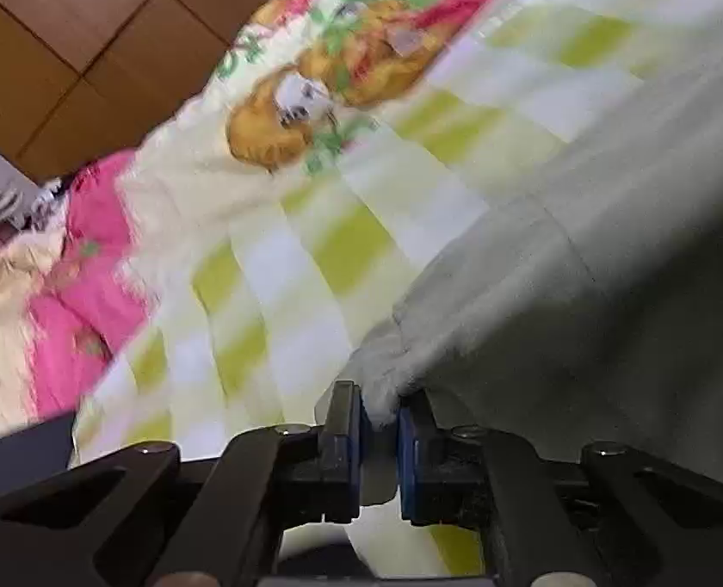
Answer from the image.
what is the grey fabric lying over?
the patterned bedding
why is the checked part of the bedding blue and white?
it's not blue, the checks are green and white.
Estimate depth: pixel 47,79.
The photo places pixel 47,79 at a depth of 193.7 cm.
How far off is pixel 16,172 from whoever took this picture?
From the lens, pixel 16,172 is about 205.2 cm away.
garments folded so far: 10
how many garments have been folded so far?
10 garments
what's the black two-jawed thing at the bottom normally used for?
gripping and picking things up
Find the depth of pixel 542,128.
The photo places pixel 542,128 at a depth of 33.9 cm.
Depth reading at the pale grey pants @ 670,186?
The estimated depth of the pale grey pants @ 670,186 from the camera is 14.9 cm.
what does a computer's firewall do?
blocks unwanted network traffic
